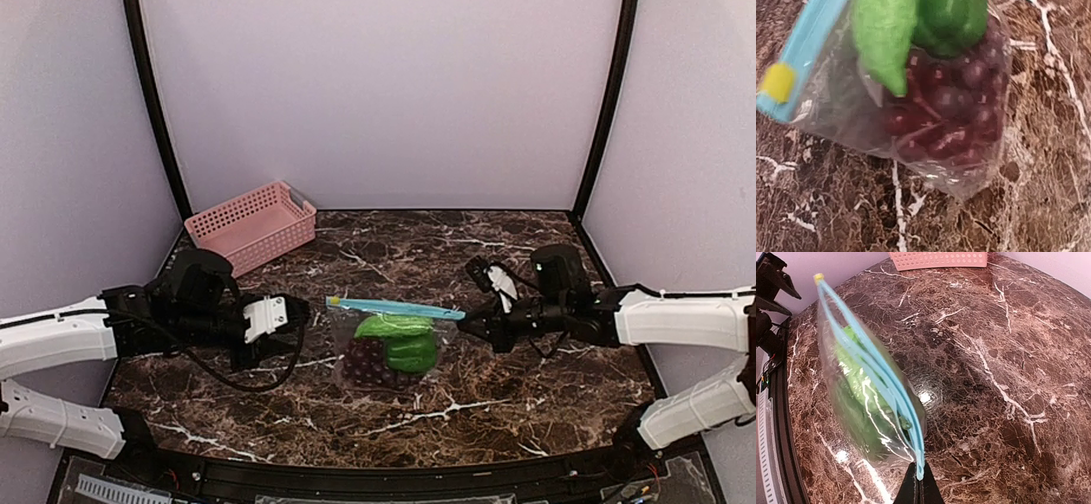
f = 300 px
what is distance of the spot at pixel (x=1018, y=136) to the camera
Answer:
247 millimeters
Estimate the distance from the camera to the spot at pixel (x=799, y=228).
Answer:
273 millimeters
Depth of the spot at pixel (x=938, y=243) from the viewer?
Answer:
234 millimeters
Checking: how far is the spot at pixel (x=1083, y=210) from my camera right now?
Answer:
211 millimeters
At what distance from the camera does the spot at pixel (x=1065, y=180) appear?
Answer:
223 millimeters
